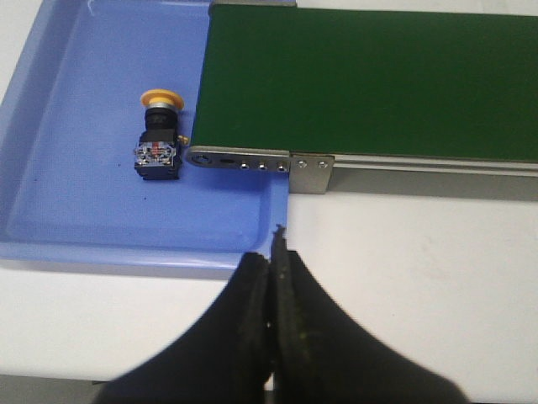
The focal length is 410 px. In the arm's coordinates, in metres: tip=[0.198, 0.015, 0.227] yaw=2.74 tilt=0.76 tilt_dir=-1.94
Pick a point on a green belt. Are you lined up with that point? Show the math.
Green belt: pixel (370, 84)
Going straight down, the gripper lands at: (267, 339)
Gap right in the image ≈ 0.077 m
Gap up in the image ≈ 0.189 m
Image right, in the arm's axes = (cos(yaw), sin(yaw)) = (cos(2.74), sin(2.74)) = (-0.920, 0.391)
Image up, in the arm's axes = (-sin(yaw), cos(yaw)) = (-0.391, -0.920)
Move = gap right × image right + gap up × image up = 0.077 × (-0.920, 0.391) + 0.189 × (-0.391, -0.920) = (-0.145, -0.144) m
Target = tip + move = (0.198, 0.015) + (-0.145, -0.144) = (0.053, -0.129) m
Length of the move = √((-0.145)² + (-0.144)²) = 0.204 m
Lined up (within 0.02 m)? 0.204 ≥ 0.02, so no
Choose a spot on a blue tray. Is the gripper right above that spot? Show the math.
Blue tray: pixel (50, 126)
Going straight down, the gripper lands at: (267, 339)
Gap right in the image ≈ -0.210 m
Gap up in the image ≈ 0.186 m
Image right, in the arm's axes = (cos(yaw), sin(yaw)) = (cos(2.74), sin(2.74)) = (-0.920, 0.391)
Image up, in the arm's axes = (-sin(yaw), cos(yaw)) = (-0.391, -0.920)
Move = gap right × image right + gap up × image up = -0.210 × (-0.920, 0.391) + 0.186 × (-0.391, -0.920) = (0.120, -0.253) m
Target = tip + move = (0.198, 0.015) + (0.120, -0.253) = (0.318, -0.238) m
Length of the move = √(0.120² + (-0.253)²) = 0.280 m
Lined up (within 0.02 m)? 0.280 ≥ 0.02, so no
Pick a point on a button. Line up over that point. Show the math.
Button: pixel (158, 137)
Going straight down, the gripper lands at: (267, 339)
Gap right in the image ≈ -0.098 m
Gap up in the image ≈ 0.160 m
Image right, in the arm's axes = (cos(yaw), sin(yaw)) = (cos(2.74), sin(2.74)) = (-0.920, 0.391)
Image up, in the arm's axes = (-sin(yaw), cos(yaw)) = (-0.391, -0.920)
Move = gap right × image right + gap up × image up = -0.098 × (-0.920, 0.391) + 0.160 × (-0.391, -0.920) = (0.028, -0.186) m
Target = tip + move = (0.198, 0.015) + (0.028, -0.186) = (0.226, -0.171) m
Length of the move = √(0.028² + (-0.186)²) = 0.188 m
Already lined up (within 0.02 m)? 0.188 ≥ 0.02, so no
